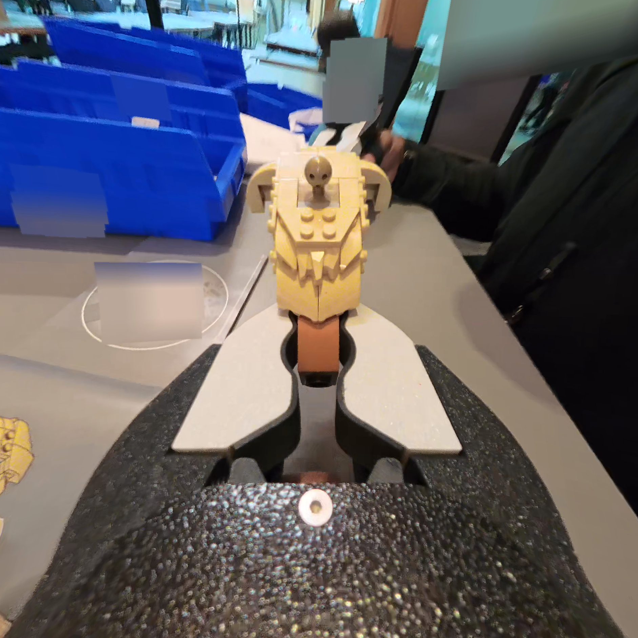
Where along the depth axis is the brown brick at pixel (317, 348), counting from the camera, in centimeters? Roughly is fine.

Around 11 cm.

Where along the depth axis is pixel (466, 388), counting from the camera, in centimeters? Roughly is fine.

Around 8 cm.

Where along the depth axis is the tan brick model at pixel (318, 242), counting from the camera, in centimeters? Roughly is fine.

Around 10 cm.

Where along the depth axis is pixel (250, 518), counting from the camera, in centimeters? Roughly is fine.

Around 5 cm.

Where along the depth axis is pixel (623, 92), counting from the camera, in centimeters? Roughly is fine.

Around 25 cm.

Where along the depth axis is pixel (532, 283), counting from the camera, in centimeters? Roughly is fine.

Around 26 cm.

